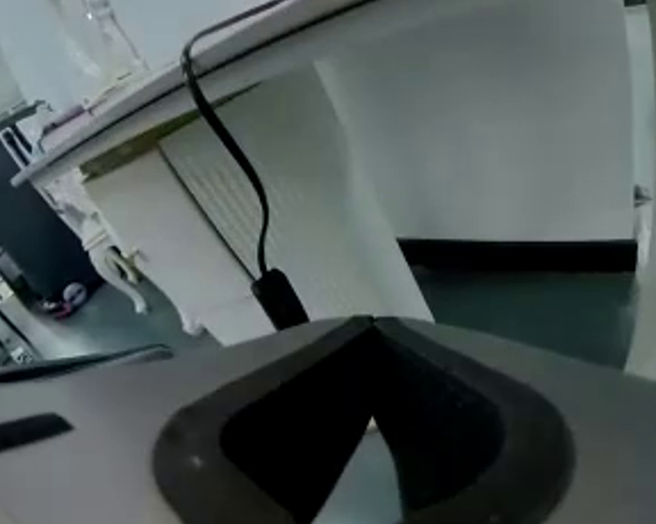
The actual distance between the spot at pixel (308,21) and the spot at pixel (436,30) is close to 550 mm.
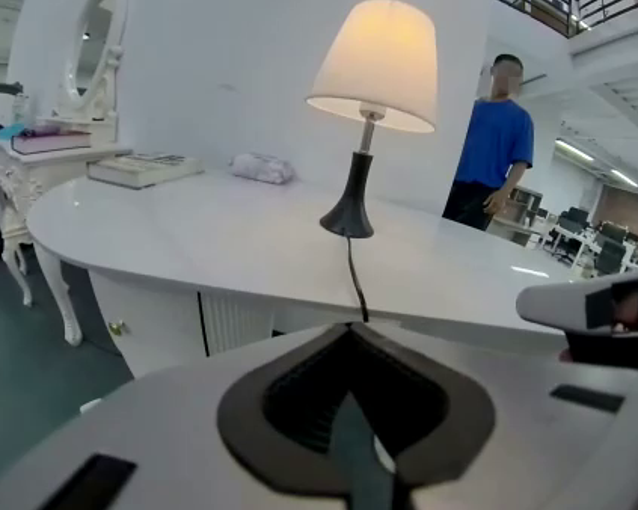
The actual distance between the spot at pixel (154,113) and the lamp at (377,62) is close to 920 mm.
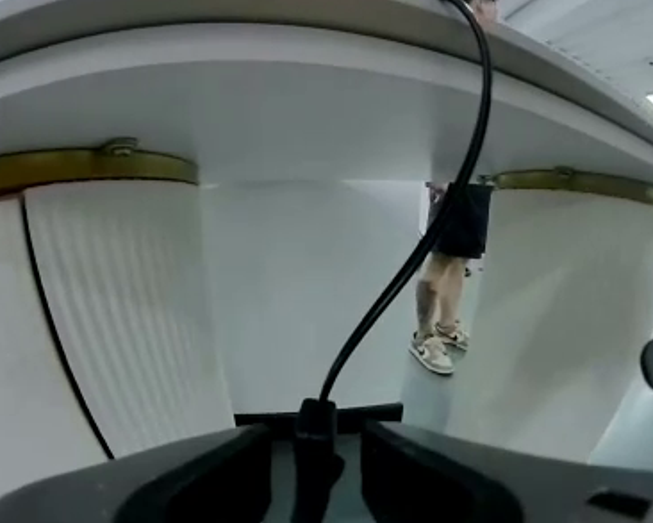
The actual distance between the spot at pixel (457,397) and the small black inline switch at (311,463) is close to 489 mm.
